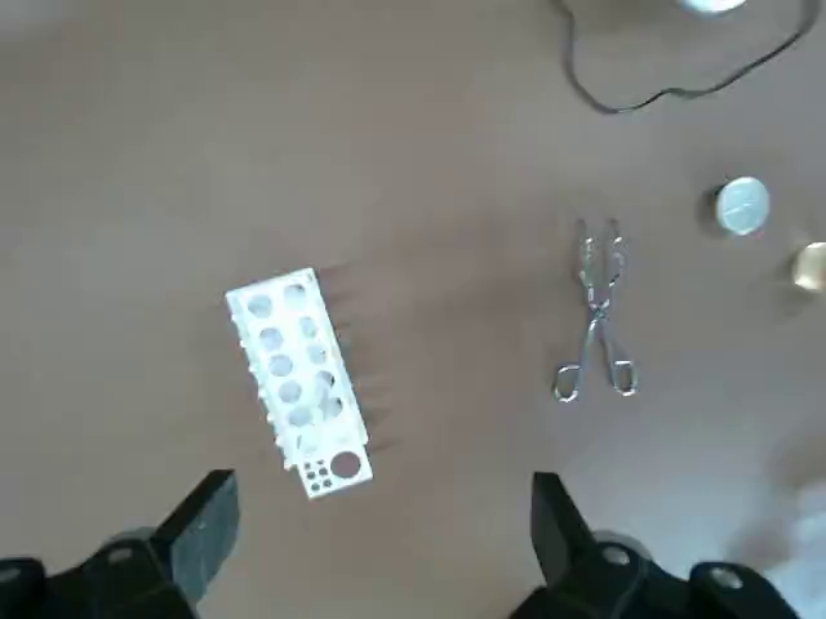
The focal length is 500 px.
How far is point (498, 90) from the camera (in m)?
0.570
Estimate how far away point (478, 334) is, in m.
0.613
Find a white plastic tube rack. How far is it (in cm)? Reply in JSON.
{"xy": [300, 381], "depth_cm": 49.4}
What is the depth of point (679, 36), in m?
0.589
